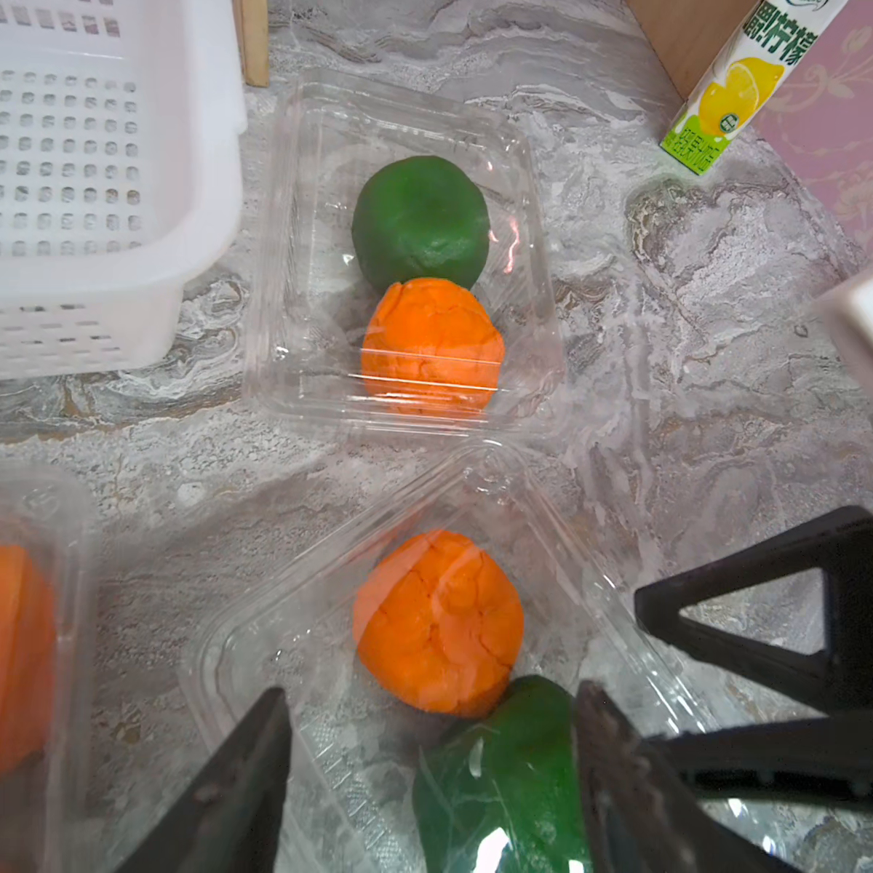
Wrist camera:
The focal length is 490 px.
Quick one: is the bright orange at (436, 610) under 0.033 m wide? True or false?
False
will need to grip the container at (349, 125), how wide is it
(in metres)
0.178
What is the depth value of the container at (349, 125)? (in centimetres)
32.7
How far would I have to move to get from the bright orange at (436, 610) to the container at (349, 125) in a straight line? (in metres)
0.298
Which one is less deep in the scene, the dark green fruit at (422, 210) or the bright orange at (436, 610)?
bright orange
